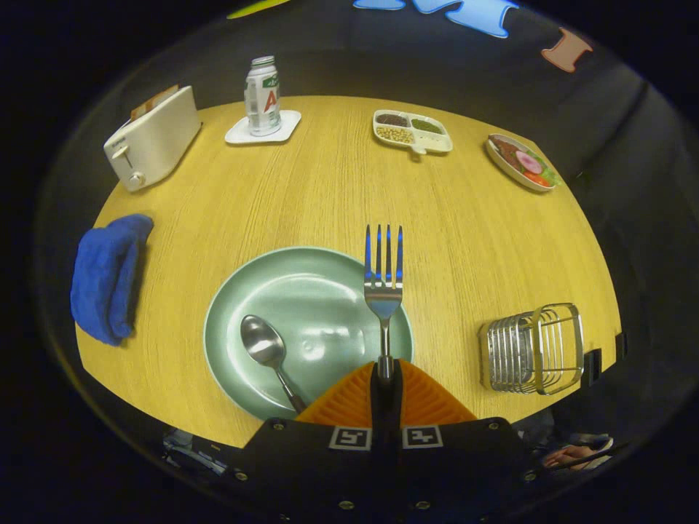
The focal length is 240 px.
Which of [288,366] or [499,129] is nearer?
[288,366]

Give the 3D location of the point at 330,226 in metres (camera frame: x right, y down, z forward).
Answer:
(-0.024, -0.050, 0.286)

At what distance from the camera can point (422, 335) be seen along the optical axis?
0.766ft

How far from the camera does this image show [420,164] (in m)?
0.37

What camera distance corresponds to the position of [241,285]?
0.22 m

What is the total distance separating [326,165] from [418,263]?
222 mm

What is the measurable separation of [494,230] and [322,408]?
0.36m

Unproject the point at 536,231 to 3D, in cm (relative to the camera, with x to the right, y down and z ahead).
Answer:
(34.5, -7.0, 33.4)

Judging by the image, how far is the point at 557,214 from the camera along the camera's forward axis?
1.219ft

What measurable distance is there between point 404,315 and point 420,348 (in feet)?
0.17

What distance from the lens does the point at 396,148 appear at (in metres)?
0.38

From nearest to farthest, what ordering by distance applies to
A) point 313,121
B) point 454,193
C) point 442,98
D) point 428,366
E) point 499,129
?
point 428,366, point 454,193, point 313,121, point 442,98, point 499,129

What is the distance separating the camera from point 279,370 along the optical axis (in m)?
0.19

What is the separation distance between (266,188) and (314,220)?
3.81 inches

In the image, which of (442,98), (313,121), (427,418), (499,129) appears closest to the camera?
(427,418)

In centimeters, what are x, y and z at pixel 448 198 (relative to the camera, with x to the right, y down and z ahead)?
(15.4, -11.8, 33.7)

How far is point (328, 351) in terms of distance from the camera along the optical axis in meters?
0.21

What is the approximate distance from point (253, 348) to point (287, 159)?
31.6cm

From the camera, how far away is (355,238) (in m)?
0.28

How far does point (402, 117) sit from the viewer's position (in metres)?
0.44

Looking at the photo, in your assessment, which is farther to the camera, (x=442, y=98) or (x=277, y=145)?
(x=442, y=98)

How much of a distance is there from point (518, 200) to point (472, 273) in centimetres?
25.5

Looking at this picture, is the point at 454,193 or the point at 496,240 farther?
the point at 454,193
